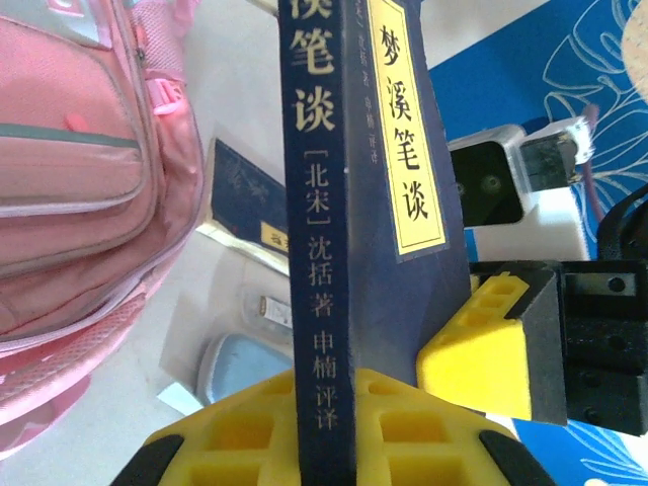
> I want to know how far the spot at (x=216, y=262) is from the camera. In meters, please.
roughly 0.423 meters
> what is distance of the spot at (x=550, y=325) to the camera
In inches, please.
roughly 5.8 inches
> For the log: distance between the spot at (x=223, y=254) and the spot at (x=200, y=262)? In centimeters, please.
roughly 3.4 centimeters
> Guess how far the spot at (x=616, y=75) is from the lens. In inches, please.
roughly 21.7 inches
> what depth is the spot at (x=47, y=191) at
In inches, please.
roughly 9.5 inches
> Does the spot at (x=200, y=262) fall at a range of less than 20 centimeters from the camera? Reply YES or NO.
NO
